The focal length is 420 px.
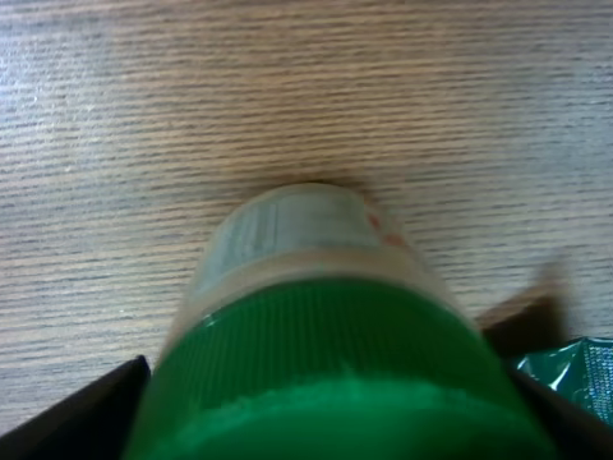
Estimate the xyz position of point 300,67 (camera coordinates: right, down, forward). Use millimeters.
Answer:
(-1, -44, 111)

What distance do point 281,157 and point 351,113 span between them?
2.3cm

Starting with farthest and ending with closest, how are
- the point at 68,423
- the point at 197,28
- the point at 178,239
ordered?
the point at 178,239
the point at 197,28
the point at 68,423

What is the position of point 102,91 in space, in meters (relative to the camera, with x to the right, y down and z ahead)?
(-0.054, -0.037, 0.111)

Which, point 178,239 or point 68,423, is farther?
point 178,239

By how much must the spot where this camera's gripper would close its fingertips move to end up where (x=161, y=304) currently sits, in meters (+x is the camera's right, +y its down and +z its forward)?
(-0.049, -0.010, 0.040)

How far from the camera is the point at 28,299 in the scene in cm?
13.2

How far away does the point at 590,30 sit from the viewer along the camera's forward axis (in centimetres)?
11.0

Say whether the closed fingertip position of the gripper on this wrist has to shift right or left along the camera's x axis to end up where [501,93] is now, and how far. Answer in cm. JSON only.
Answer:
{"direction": "right", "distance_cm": 5.3}

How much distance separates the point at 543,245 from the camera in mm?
133

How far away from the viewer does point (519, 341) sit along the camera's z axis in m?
0.147

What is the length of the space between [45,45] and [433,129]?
105 mm

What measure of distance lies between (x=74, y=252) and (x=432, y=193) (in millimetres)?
110

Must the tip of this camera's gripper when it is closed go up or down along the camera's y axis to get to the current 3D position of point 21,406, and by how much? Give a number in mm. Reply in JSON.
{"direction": "down", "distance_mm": 27}

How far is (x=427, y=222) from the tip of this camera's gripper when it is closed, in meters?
0.061

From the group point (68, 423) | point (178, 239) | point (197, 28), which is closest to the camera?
point (68, 423)

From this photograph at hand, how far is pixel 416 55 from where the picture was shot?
111 mm

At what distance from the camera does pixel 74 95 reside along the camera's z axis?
0.111 meters

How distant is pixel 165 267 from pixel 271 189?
4.2 cm

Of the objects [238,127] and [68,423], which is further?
[238,127]

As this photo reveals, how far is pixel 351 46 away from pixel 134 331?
11.1 centimetres

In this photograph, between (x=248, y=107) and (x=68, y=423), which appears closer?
(x=68, y=423)

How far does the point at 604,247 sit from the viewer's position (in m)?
0.135

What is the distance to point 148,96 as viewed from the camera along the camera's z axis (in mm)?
112

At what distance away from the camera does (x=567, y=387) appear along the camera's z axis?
137 millimetres

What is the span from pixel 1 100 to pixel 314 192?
0.086m

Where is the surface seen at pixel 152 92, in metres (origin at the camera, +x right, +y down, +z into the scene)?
(-0.041, -0.037, 0.111)
